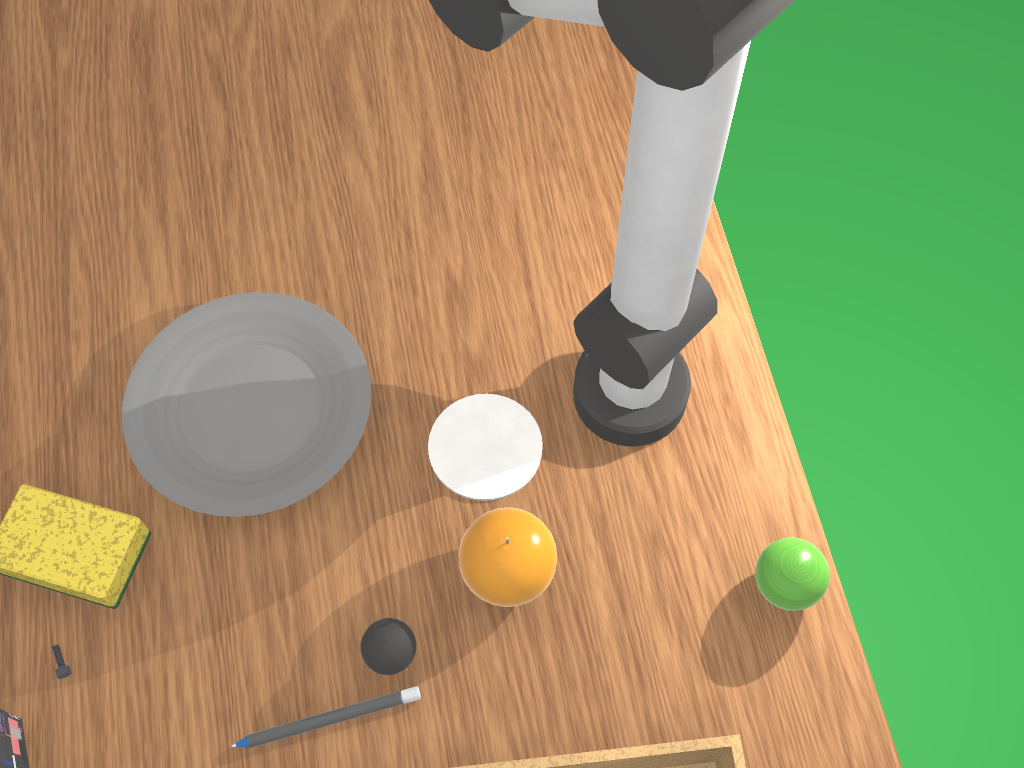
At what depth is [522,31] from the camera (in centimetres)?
118.8

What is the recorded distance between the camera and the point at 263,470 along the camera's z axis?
0.968 meters

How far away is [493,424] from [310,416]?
0.517 feet

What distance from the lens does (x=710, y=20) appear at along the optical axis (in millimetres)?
537

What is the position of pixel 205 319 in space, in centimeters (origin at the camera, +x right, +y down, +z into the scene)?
(-27.2, -5.7, 102.0)

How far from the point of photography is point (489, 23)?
72.0 cm

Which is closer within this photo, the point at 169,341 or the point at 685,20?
the point at 685,20

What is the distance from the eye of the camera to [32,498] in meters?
0.926

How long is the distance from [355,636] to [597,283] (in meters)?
0.383

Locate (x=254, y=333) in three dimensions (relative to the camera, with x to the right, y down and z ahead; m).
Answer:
(-0.229, -0.045, 1.023)

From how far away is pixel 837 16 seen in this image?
218.8cm

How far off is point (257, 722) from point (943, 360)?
135.9 cm

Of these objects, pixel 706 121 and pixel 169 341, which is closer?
pixel 706 121

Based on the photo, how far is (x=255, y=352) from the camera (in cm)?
101.9

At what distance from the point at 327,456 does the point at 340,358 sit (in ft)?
0.304

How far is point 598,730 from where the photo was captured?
2.881 feet

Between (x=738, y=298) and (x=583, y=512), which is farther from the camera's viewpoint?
(x=738, y=298)
